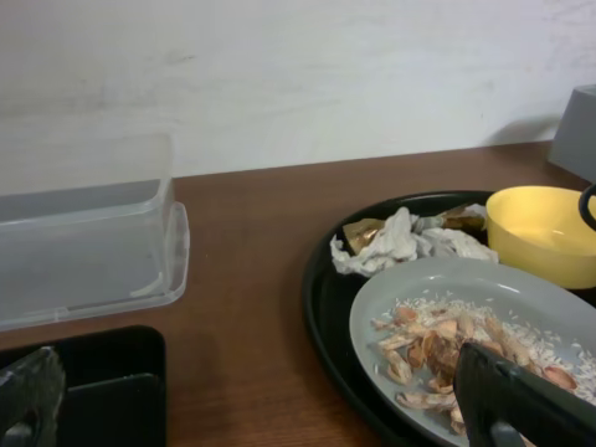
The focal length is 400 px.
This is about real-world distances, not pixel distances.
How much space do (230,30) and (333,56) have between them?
5.73 inches

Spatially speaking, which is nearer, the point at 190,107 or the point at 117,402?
the point at 117,402

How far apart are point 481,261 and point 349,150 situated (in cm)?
32.4

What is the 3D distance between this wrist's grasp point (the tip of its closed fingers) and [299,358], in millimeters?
224

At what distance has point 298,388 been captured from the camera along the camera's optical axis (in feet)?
0.935

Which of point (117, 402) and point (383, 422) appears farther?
point (117, 402)

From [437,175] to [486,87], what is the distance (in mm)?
166

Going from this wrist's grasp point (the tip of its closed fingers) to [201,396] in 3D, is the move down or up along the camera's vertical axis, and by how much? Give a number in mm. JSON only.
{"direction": "down", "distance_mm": 88}

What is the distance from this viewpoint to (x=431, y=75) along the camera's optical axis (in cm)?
60.5

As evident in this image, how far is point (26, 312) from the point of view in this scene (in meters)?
0.342

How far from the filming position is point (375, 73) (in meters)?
0.590

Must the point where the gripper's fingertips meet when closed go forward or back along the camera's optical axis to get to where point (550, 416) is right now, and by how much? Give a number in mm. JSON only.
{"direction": "back", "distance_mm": 26}

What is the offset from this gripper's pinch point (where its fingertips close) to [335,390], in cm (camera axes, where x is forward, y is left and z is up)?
(16.8, -3.3, -7.4)

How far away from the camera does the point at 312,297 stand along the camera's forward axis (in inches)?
13.42

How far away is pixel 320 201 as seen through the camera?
528 mm

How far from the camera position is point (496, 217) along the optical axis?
41.0 centimetres

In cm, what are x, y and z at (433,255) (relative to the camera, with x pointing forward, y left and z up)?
(38.2, -12.4, -2.9)

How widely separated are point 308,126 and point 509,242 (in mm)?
339

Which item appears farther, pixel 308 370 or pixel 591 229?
pixel 591 229

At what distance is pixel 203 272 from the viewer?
0.399 meters

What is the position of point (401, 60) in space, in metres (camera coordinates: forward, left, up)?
(0.586, -0.146, 0.232)

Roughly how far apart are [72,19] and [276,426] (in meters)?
0.529

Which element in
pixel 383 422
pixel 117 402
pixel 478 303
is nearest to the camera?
pixel 383 422

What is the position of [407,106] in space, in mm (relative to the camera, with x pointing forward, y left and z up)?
(623, -164, 177)

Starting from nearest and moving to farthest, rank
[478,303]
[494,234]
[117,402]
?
[117,402] < [478,303] < [494,234]

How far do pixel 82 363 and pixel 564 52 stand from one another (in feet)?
2.430

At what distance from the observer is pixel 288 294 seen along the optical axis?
0.372m
